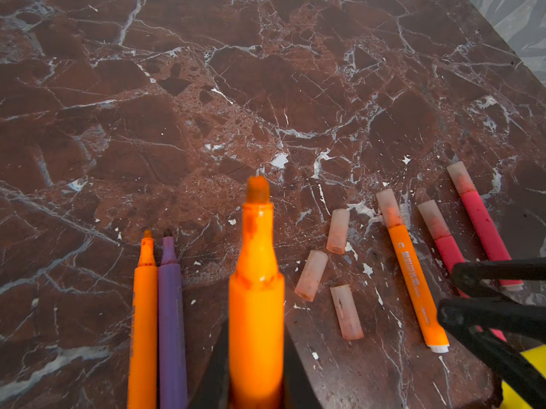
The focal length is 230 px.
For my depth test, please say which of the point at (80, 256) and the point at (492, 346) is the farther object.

The point at (80, 256)

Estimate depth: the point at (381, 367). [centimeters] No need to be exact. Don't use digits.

Nineteen centimetres

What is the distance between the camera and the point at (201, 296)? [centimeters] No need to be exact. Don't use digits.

Seventeen centimetres

